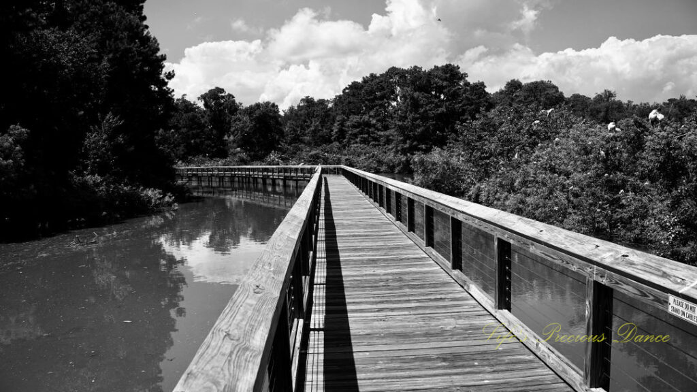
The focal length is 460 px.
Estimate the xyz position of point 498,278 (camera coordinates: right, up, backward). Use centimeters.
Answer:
(122, -67, -372)

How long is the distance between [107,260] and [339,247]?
794cm

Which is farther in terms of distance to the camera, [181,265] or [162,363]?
[181,265]

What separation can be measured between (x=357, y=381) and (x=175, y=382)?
4.00 meters

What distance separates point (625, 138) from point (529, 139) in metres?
9.91

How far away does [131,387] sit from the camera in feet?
18.8

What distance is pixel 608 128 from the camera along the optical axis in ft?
40.5

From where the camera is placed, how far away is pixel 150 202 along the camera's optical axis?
23328 millimetres

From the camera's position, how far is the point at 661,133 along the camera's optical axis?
1046 cm

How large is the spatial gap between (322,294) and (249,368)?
12.0 ft

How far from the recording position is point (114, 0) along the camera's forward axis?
2811 cm

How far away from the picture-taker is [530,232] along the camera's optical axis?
2883 mm

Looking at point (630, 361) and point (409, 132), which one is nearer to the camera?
point (630, 361)

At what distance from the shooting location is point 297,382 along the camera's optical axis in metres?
2.82

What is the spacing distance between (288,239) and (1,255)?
1365 cm

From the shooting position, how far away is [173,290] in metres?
9.41

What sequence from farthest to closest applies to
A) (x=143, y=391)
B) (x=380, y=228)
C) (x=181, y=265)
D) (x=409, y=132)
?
(x=409, y=132) → (x=181, y=265) → (x=380, y=228) → (x=143, y=391)

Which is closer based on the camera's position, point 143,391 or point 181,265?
point 143,391

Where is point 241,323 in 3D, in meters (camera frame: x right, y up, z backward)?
(-0.32, -0.39, -1.40)

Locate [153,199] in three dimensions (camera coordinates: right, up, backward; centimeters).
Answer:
(-1003, -16, -2366)

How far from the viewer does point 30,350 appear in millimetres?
6660

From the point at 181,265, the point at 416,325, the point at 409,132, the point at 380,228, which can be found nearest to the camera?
the point at 416,325

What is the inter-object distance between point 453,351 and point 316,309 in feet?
4.71
